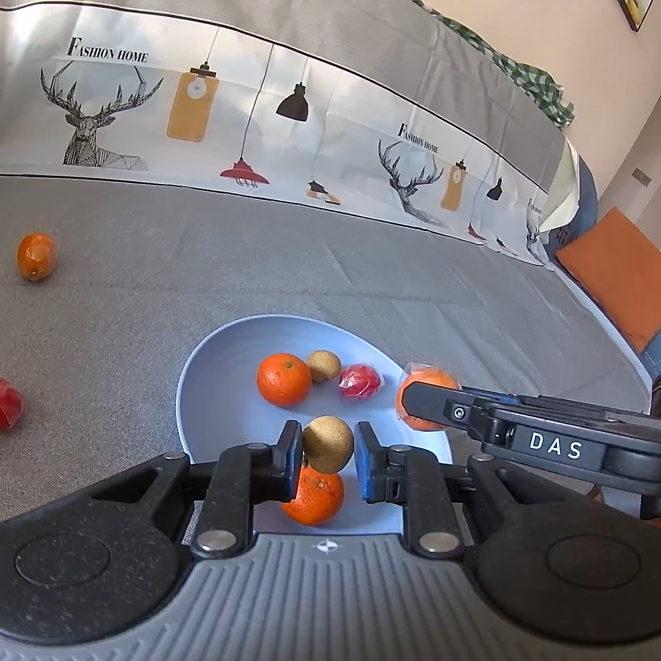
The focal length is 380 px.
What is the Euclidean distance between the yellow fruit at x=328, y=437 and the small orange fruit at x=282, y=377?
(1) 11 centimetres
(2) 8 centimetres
(1)
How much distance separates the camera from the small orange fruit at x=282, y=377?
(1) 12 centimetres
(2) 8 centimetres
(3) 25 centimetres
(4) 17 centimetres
(3)
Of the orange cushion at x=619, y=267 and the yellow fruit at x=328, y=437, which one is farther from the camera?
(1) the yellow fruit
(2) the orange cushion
(2)
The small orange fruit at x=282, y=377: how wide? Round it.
4 centimetres
